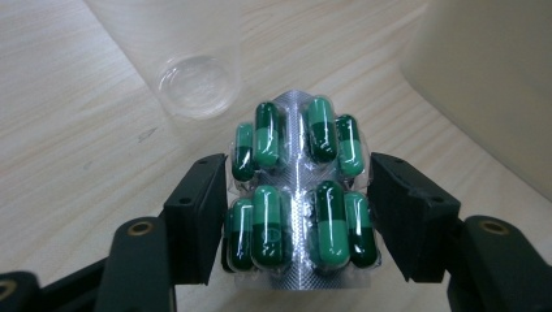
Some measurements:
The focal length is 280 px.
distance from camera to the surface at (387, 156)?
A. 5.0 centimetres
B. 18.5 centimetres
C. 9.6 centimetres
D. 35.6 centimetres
C.
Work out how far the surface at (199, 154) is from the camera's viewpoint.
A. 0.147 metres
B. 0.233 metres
A.
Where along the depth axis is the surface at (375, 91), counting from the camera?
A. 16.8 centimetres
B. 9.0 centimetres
A.
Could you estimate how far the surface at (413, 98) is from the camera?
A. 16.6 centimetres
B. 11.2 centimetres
A.
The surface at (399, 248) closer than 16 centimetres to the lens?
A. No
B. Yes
B.
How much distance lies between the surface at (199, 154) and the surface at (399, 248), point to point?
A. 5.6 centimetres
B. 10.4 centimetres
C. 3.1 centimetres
B.
